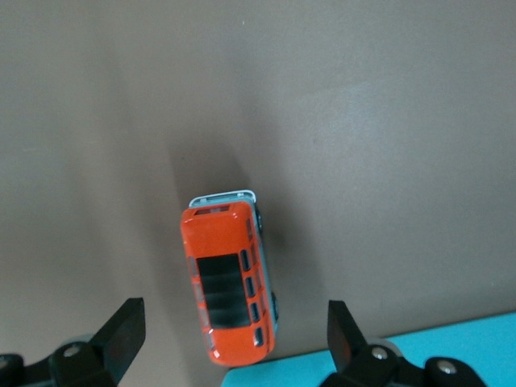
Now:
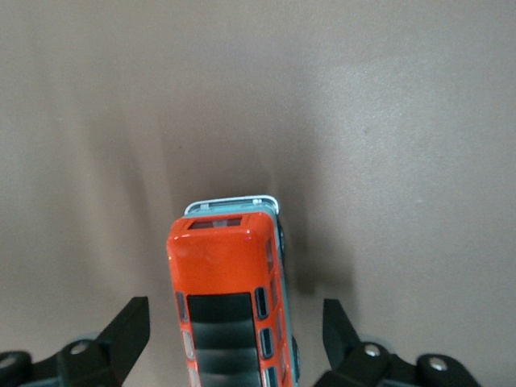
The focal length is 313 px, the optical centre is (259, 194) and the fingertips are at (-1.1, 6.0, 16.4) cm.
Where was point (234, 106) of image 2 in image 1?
[220, 128]
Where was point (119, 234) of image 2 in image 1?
[140, 223]
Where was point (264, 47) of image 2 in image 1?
[239, 85]
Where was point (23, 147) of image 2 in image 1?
[64, 165]
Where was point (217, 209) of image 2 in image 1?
[212, 201]
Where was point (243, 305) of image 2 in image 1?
[233, 262]
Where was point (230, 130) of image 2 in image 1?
[218, 145]
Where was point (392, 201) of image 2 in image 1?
[336, 189]
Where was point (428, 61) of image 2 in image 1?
[354, 91]
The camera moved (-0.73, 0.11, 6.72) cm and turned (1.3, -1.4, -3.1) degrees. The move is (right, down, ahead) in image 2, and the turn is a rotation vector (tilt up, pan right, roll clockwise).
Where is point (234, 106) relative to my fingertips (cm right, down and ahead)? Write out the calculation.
Match in image 1: (220, 128)
Lens distortion: small
With the camera's turn undone = (220, 128) rotated by (-1.3, 1.4, 3.1) degrees = (231, 134)
Shift in y = 134 - 106 = 28 px
Pixels from centre = 134 - 194 = -60 px
Depth = (focal length · move down - pixels from centre · move ahead) / shift = (313 · 0.11 - (-60) · 6.72) / 28 = (34.43 - (-403.2)) / 28 = 437.63 / 28 = 15.6 cm
Right of the camera = (x - centre x) · depth / focal length = (234 - 259) · 15.6 / 313 = -1.2 cm
Down from the camera = (y - centre y) · depth / focal length = (106 - 194) · 15.6 / 313 = -4.4 cm
Offset = (right, down, depth) - fingertips = (-1.2, -4.4, 15.6) - (-1.1, 6.0, 16.4) = (-0.1, -10.4, -0.8) cm
Would the fingertips close on that exact spot? no
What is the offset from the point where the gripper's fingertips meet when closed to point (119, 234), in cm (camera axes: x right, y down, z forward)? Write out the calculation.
Match in image 1: (140, 223)
Lens distortion: small
With the camera's turn undone = (140, 223) rotated by (-1.3, 1.4, 3.1) degrees = (147, 224)
Shift in x = 147 - 119 = 28 px
Pixels from centre = 147 - 259 = -112 px
Depth = (focal length · move right - pixels from centre · move ahead) / shift = (313 · (-0.73) - (-112) · 6.72) / 28 = (-228.49 - (-752.64)) / 28 = 524.15 / 28 = 18.7 cm
Right of the camera = (x - centre x) · depth / focal length = (119 - 259) · 18.7 / 313 = -8.4 cm
Down from the camera = (y - centre y) · depth / focal length = (234 - 194) · 18.7 / 313 = 2.4 cm
Offset = (right, down, depth) - fingertips = (-8.4, 2.4, 18.7) - (-1.1, 6.0, 16.4) = (-7.3, -3.6, 2.3) cm
Would the fingertips close on that exact spot? no
